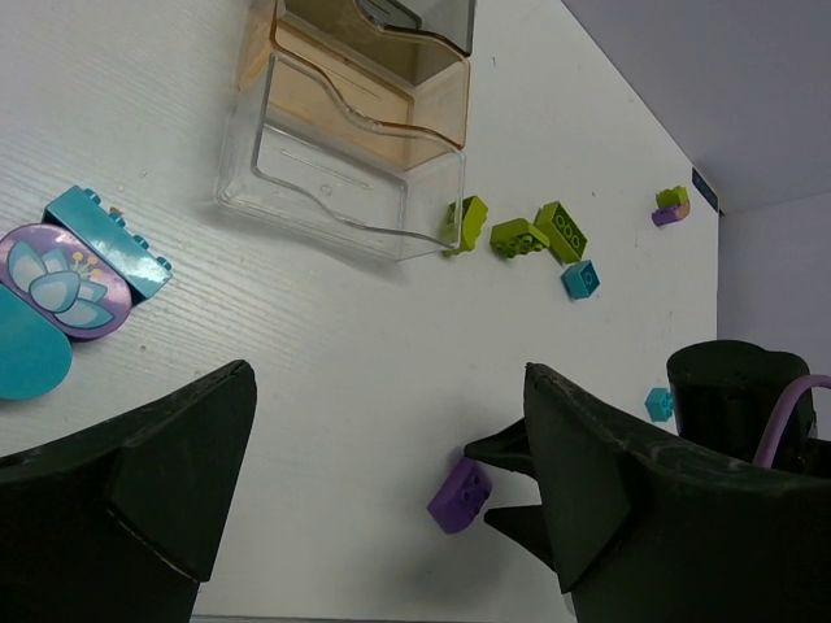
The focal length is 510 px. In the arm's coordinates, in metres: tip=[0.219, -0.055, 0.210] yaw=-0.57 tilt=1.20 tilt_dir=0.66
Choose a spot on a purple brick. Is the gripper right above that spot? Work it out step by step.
Purple brick: at (462, 493)
Going straight down, the gripper lands at: (173, 392)
Offset right in the picture ≈ 0.226 m
Offset up in the picture ≈ -0.077 m
Picture right, in the arm's axes = (cos(yaw), sin(yaw)) = (cos(-0.57), sin(-0.57)) = (0.842, -0.540)
Picture up, in the arm's axes = (-sin(yaw), cos(yaw)) = (0.540, 0.842)
Move = offset right × picture right + offset up × picture up = 0.226 × (0.842, -0.540) + (-0.077) × (0.540, 0.842) = (0.149, -0.187) m
Target = tip + move = (0.219, -0.055) + (0.149, -0.187) = (0.368, -0.242) m
Length of the move = √(0.149² + (-0.187)²) = 0.239 m
Lined up (within 0.02 m)? 0.239 ≥ 0.02, so no
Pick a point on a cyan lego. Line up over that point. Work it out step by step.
Cyan lego: at (75, 210)
Going straight down, the gripper lands at: (173, 392)
Offset right in the picture ≈ -0.064 m
Offset up in the picture ≈ 0.086 m
Picture right, in the arm's axes = (cos(yaw), sin(yaw)) = (cos(-0.57), sin(-0.57)) = (0.842, -0.540)
Picture up, in the arm's axes = (-sin(yaw), cos(yaw)) = (0.540, 0.842)
Move = offset right × picture right + offset up × picture up = -0.064 × (0.842, -0.540) + 0.086 × (0.540, 0.842) = (-0.007, 0.107) m
Target = tip + move = (0.219, -0.055) + (-0.007, 0.107) = (0.212, 0.052) m
Length of the move = √((-0.007)² + 0.107²) = 0.107 m
Lined up already (within 0.02 m)? 0.107 ≥ 0.02, so no
